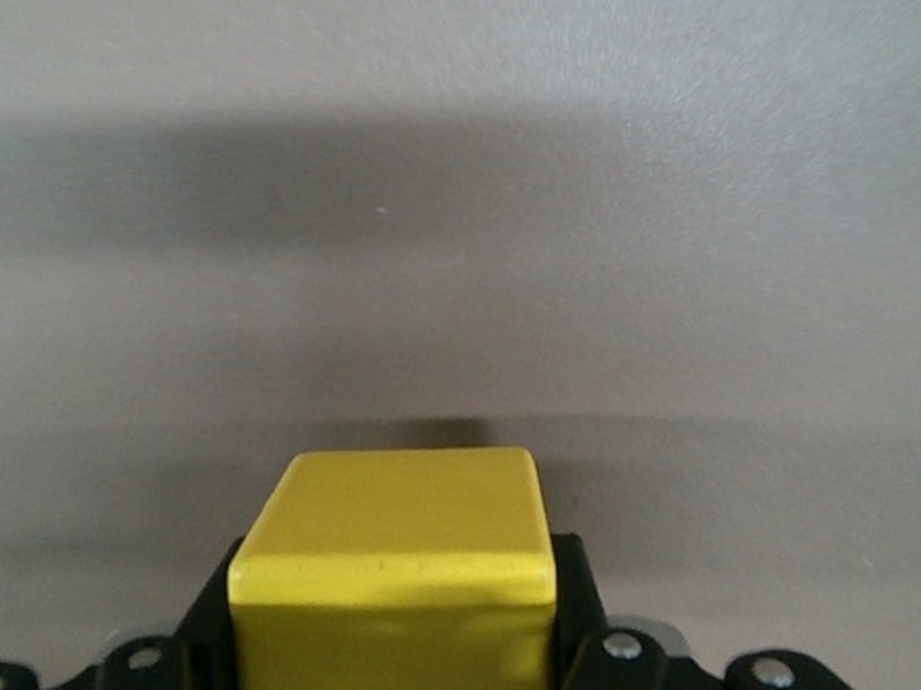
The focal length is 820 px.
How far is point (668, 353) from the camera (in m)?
0.184
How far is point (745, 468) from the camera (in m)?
0.188
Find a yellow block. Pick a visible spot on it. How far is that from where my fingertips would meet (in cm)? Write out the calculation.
Where the fingertips would meet: pixel (407, 575), depth ≈ 16.4 cm
Yellow block: pixel (393, 590), depth ≈ 12.0 cm
Forward = object depth - fingertip depth = 12.0 - 16.4 = -4.4 cm
Right of the fingertips ≈ 0.1 cm
Down from the fingertips ≈ -1.4 cm
Straight-line distance = sqrt(forward^2 + right^2 + down^2) = sqrt((-4.4)^2 + 0.1^2 + (-1.4)^2) = 4.6 cm
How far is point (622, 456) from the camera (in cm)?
18.9
